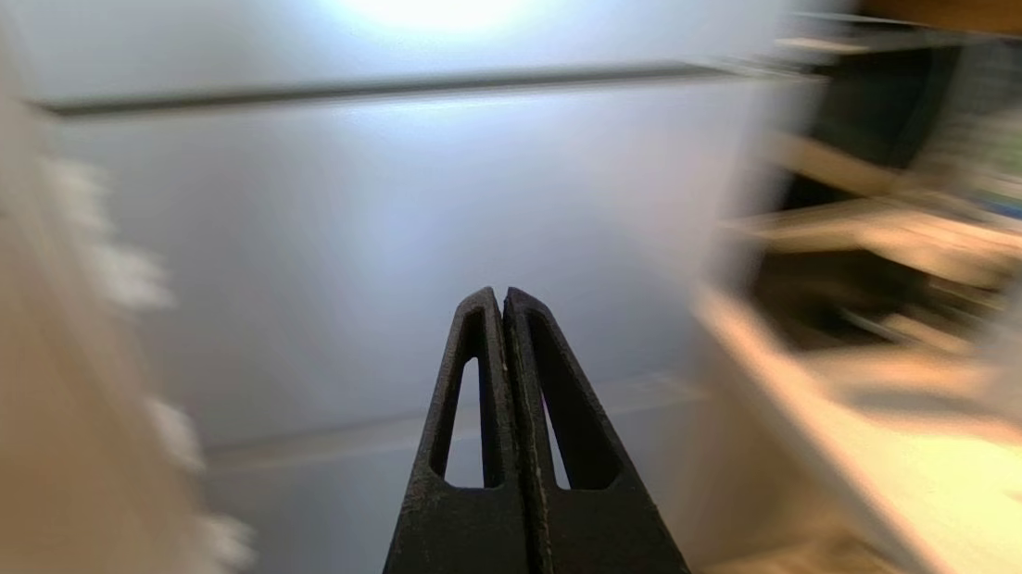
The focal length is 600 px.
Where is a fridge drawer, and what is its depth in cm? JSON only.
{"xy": [104, 43], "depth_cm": 37.0}
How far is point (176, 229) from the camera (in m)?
0.472
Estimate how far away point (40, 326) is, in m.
0.587
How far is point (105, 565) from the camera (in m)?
0.823
